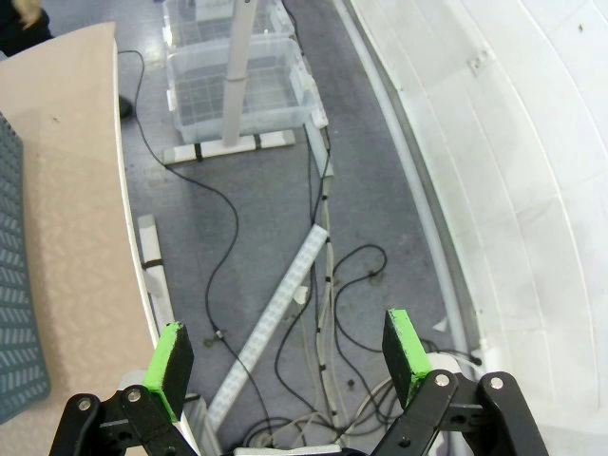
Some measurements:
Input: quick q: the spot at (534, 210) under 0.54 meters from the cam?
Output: no
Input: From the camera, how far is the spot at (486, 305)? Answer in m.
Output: The depth is 1.17 meters.
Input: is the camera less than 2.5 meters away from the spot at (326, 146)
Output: yes
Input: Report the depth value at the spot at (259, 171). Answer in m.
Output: The camera is 1.27 meters from the spot at (259, 171).
